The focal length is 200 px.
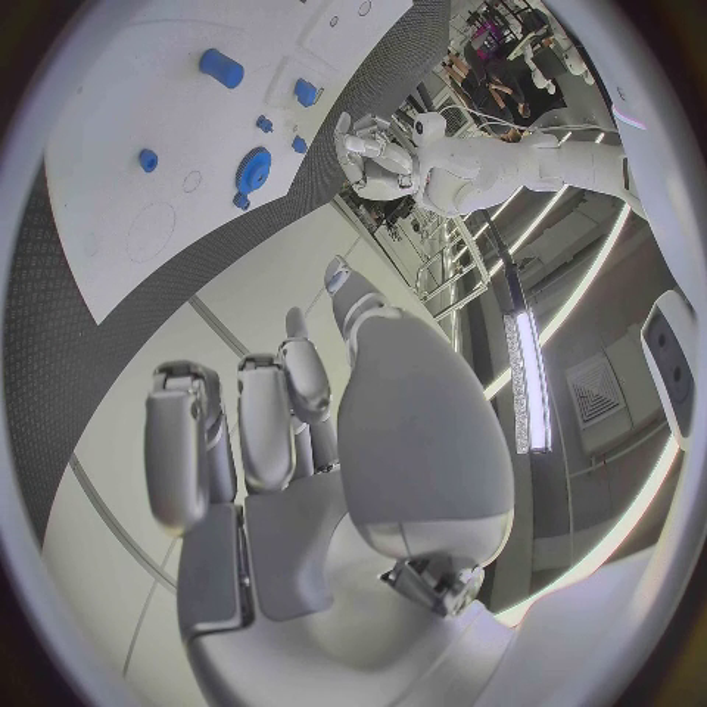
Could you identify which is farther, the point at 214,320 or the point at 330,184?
the point at 214,320

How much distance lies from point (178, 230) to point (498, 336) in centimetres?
313.1

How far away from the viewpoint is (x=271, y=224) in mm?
441

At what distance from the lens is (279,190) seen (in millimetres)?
341

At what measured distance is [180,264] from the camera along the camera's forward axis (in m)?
0.222

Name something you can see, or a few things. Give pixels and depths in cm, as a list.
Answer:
- gear (252, 165): 20.5 cm

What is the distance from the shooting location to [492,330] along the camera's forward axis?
94.76 inches

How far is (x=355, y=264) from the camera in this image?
132.5 cm

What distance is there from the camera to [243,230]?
0.339m

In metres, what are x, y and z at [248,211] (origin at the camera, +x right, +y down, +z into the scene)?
(-0.178, -0.207, 0.300)

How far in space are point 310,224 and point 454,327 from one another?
7.358ft

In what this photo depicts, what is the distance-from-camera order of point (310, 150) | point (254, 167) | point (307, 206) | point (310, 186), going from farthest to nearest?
point (307, 206)
point (310, 186)
point (310, 150)
point (254, 167)

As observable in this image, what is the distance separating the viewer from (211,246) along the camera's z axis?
0.899ft

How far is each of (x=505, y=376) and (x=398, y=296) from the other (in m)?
1.050

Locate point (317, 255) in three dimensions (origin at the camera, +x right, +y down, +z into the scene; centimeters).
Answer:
(-18.1, -49.9, 119.6)

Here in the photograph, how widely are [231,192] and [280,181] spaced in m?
0.133

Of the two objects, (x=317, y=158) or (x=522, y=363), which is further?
(x=522, y=363)

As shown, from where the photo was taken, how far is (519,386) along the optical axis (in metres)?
0.452
